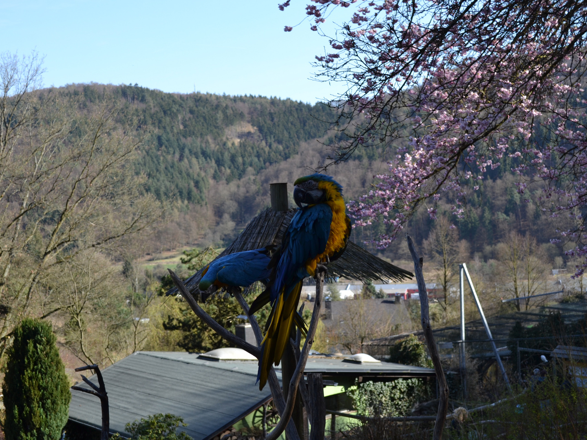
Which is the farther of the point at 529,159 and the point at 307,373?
the point at 529,159

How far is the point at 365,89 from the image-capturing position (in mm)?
4529

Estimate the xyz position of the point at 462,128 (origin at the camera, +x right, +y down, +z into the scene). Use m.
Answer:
(1.82, -0.98, 5.56)

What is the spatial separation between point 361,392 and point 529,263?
65.2ft

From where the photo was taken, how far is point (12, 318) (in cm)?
1664

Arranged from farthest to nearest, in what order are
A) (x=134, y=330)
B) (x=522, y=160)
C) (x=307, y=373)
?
1. (x=134, y=330)
2. (x=522, y=160)
3. (x=307, y=373)

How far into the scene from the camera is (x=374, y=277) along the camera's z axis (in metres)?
4.71

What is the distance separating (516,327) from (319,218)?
43.2ft

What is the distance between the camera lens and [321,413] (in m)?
2.90

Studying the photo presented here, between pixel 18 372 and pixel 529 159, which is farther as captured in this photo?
pixel 18 372

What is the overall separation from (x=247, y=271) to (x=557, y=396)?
3.68 metres

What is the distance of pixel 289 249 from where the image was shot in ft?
7.53

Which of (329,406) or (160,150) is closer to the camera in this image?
(329,406)

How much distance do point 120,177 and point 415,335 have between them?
38.7 feet

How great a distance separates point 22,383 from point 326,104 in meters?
8.33

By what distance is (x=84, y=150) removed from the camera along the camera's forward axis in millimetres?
17166

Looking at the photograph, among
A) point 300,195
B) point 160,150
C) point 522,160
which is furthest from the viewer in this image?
point 160,150

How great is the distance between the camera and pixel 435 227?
148 feet

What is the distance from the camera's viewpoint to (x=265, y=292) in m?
2.27

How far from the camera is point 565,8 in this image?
383cm

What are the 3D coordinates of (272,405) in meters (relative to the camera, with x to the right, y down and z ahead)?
(-0.34, 3.10, 8.70)

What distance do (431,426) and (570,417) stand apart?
4057mm

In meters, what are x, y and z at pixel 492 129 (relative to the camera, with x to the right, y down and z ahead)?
(1.88, -0.86, 4.88)
